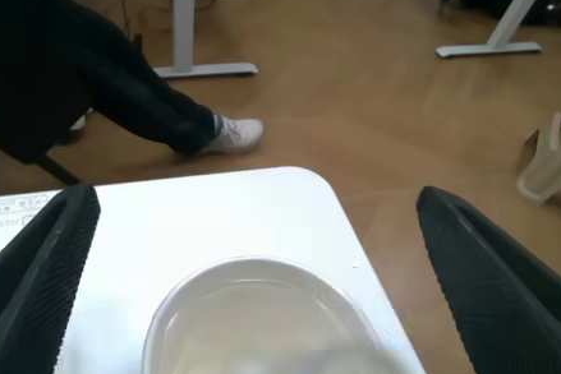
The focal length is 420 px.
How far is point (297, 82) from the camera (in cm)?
164.8
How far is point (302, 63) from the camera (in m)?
1.737
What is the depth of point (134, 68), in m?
0.929
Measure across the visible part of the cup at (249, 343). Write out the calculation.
Actual size ≈ 7.5 cm
Edge pixels: (145, 343), (380, 345)
Apparent size = sqrt((380 - 145)^2 + (345 - 343)^2) = 235 px
